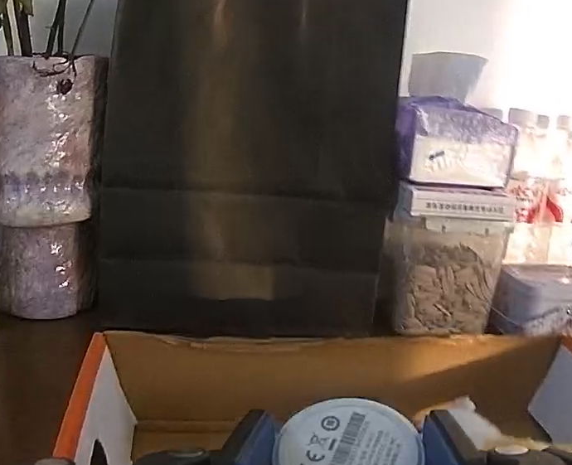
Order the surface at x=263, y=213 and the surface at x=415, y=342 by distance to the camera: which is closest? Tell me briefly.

The surface at x=415, y=342, it seems.

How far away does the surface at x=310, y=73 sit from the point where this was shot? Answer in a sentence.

I'd say 52 centimeters.

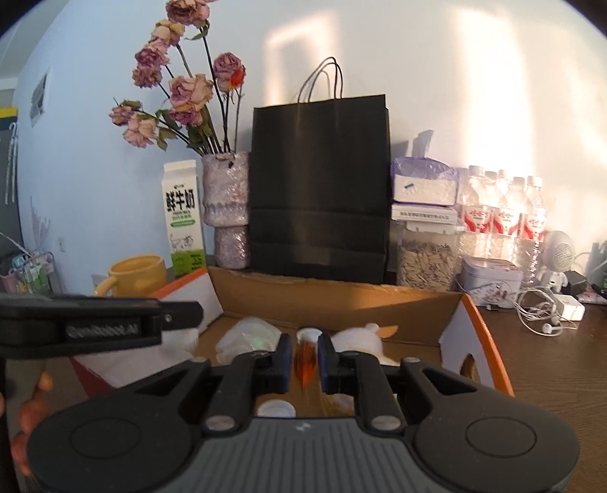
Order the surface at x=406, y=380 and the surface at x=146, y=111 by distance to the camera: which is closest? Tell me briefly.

The surface at x=406, y=380, it seems.

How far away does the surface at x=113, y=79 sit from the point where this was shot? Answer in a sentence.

I'd say 69 centimeters.

